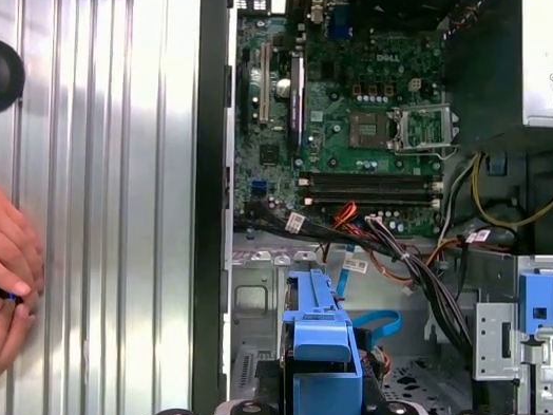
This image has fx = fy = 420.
Say the depth of the surface at [515, 93]. Measure in mm. Answer in a sentence.

The camera is 345 millimeters from the surface at [515, 93].

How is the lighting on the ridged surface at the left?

Bright, with shiny reflections

Guess how far the surface at [360, 304] is from the lens. Measure in mm. Answer in a sentence.

It's roughly 478 millimeters from the lens.

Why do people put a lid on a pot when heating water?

A lid keeps the heat in, so the water boils faster.

Distance between the surface at [360, 304] and the surface at [515, 93] please
Measure in mm. Tell me briefly.

268 millimeters

So how far is the spot @ [93, 220] from the surface at [479, 102] (mm)? Tell me briefly.

approx 426 millimeters

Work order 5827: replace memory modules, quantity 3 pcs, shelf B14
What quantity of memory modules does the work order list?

3 pcs

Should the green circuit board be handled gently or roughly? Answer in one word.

Gently

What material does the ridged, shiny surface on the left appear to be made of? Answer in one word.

Metal

